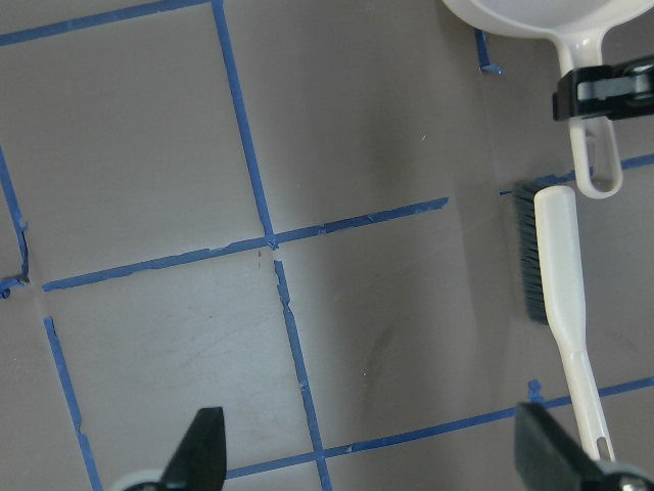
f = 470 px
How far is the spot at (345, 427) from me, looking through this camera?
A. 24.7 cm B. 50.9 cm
B. 50.9 cm
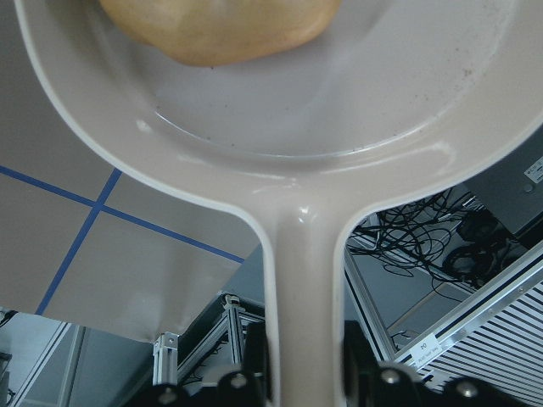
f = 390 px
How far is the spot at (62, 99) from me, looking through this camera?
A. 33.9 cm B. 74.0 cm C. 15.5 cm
C. 15.5 cm
